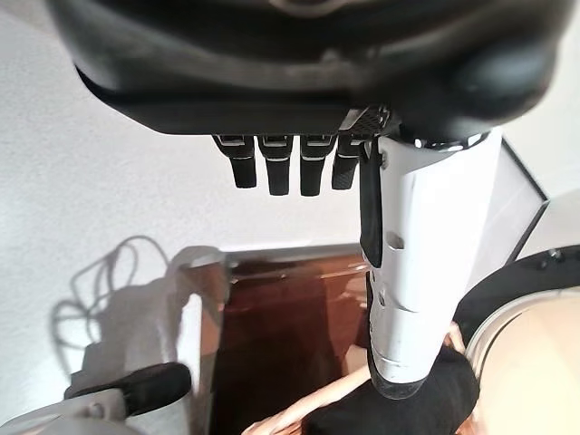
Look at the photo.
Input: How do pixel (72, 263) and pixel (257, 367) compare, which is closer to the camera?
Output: pixel (72, 263)
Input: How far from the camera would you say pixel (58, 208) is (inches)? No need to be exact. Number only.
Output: 20
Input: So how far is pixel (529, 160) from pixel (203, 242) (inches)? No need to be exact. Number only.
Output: 51
